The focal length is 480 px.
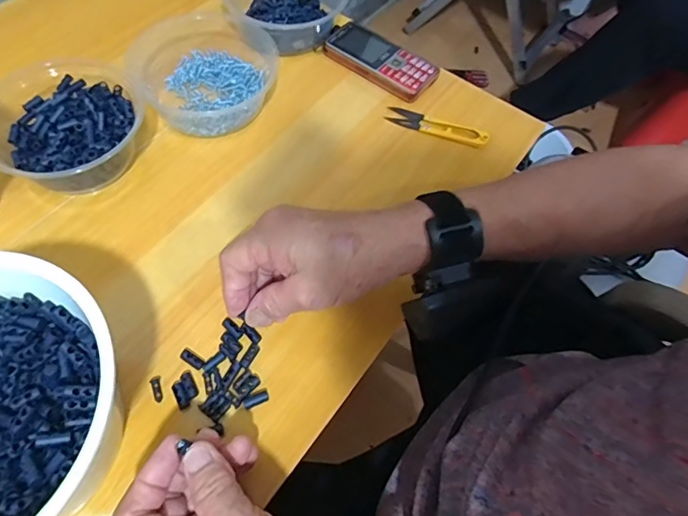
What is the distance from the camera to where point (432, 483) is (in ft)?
1.313

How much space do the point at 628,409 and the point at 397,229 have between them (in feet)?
0.595

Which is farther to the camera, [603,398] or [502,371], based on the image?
[502,371]

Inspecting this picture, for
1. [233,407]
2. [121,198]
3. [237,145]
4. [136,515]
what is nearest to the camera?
[136,515]

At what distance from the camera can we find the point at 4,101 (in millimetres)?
459

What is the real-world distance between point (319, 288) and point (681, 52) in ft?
2.953

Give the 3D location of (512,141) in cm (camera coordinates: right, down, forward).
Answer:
(17.4, -12.3, 50.9)

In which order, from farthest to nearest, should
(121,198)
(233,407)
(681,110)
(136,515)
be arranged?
(681,110) → (121,198) → (233,407) → (136,515)

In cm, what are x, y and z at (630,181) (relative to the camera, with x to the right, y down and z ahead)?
(18.4, -5.0, 32.2)

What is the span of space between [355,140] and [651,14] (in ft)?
2.148

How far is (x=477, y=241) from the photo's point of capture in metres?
0.324

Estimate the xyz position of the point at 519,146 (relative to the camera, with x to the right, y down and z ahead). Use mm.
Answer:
(180, -117, 505)

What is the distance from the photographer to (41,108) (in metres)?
0.421

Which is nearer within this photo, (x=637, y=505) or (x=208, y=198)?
(x=637, y=505)

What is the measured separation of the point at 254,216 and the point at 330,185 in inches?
3.14

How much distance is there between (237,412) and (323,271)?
5.07 inches

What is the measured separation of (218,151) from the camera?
468 millimetres

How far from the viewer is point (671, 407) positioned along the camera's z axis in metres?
0.291

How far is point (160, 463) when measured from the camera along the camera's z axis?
27.9 cm

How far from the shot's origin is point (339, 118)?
0.501 m

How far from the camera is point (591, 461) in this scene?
0.997ft

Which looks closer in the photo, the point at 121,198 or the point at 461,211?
the point at 461,211

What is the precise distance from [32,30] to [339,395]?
20.43 inches
